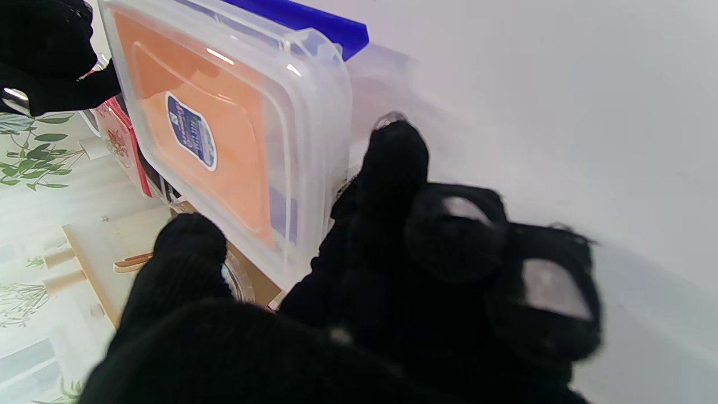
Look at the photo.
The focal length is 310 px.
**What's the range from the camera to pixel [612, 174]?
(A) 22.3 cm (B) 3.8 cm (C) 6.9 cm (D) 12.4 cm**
D

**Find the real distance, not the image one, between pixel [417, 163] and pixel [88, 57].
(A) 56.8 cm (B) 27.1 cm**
B

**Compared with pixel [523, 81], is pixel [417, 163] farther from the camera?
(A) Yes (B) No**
B

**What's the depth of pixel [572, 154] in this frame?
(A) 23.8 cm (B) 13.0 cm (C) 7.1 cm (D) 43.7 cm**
B

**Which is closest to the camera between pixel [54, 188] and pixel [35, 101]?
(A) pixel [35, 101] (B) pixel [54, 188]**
A

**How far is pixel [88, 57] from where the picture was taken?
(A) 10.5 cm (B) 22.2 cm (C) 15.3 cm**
B

